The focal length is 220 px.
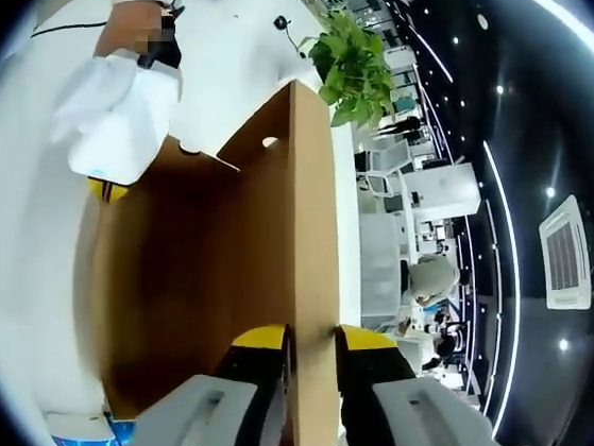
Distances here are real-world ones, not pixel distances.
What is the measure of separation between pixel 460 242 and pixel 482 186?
1.49 m

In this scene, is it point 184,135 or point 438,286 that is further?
point 438,286

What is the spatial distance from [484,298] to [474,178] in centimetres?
277.6

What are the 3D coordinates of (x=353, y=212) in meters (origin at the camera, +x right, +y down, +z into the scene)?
(0.230, -0.042, 0.900)

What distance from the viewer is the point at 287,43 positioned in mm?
690

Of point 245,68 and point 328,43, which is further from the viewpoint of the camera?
point 245,68

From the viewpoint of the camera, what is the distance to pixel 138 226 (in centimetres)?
23.4

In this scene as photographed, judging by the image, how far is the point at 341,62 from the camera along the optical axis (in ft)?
1.46

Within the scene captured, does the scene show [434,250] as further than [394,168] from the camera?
Yes

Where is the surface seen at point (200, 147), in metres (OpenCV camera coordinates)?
(-0.165, -0.130, 0.344)

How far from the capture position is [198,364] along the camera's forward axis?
232mm

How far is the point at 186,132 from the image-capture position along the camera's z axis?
0.32 metres

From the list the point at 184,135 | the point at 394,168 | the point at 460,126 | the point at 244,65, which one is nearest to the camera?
the point at 184,135

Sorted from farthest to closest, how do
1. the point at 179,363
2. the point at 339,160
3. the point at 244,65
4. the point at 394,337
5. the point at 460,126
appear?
the point at 460,126 > the point at 394,337 > the point at 339,160 > the point at 244,65 > the point at 179,363

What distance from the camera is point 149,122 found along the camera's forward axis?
108 millimetres

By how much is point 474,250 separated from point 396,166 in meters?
3.82

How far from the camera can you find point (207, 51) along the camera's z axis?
14.26 inches

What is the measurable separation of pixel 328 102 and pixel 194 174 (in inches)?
16.76

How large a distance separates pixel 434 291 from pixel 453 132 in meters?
4.54

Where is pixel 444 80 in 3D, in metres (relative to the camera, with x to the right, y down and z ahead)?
(3.496, -3.452, 3.687)

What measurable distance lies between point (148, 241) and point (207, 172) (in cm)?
11.8

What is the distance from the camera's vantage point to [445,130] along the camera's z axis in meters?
4.49

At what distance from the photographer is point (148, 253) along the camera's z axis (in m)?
0.24
